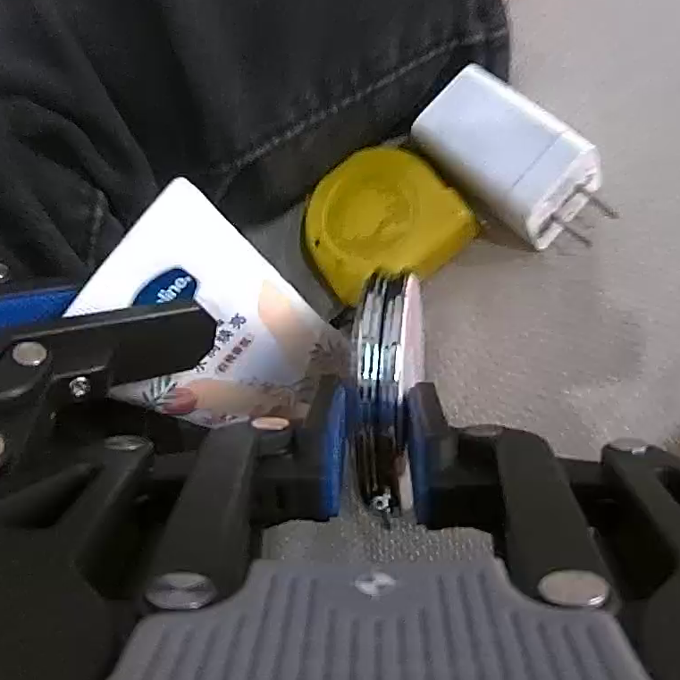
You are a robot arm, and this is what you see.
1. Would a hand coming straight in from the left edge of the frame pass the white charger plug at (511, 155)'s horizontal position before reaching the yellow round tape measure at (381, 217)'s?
no
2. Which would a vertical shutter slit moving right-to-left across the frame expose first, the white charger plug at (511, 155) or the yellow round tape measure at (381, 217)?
the white charger plug
